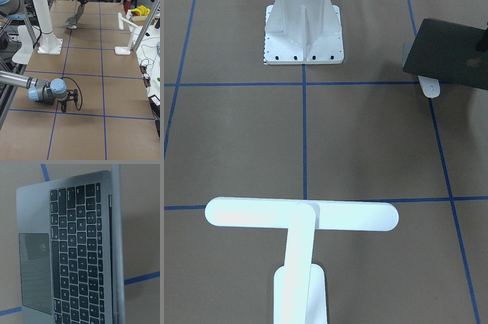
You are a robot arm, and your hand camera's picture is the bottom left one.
Which of pixel (85, 239) and pixel (15, 266) is at the front, depth-wise? Pixel (85, 239).
What's the 3D distance pixel (64, 272) to pixel (8, 276), in centimeters? Roughly 23.9 cm.
What's the 3D distance pixel (85, 239) to pixel (18, 186), in centimeters? Roughly 27.2 cm.
